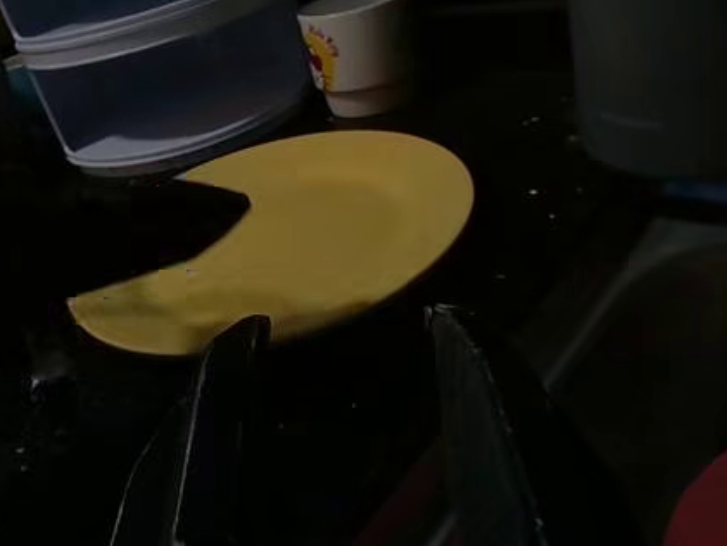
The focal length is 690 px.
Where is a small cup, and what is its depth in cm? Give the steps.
Position in the image: (356, 30)
Edge pixels: (312, 64), (409, 40)
Apparent size = √((409 - 312)² + (64 - 40)²) = 100 px
Actual size ≈ 7.3 cm
Depth = focal length × actual size / apparent size = 690 × 7.3 / 100 = 50.4 cm
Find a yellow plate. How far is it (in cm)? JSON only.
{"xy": [356, 211], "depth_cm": 36.7}
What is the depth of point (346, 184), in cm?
39.9
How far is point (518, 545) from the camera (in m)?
0.066
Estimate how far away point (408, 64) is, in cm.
50.8
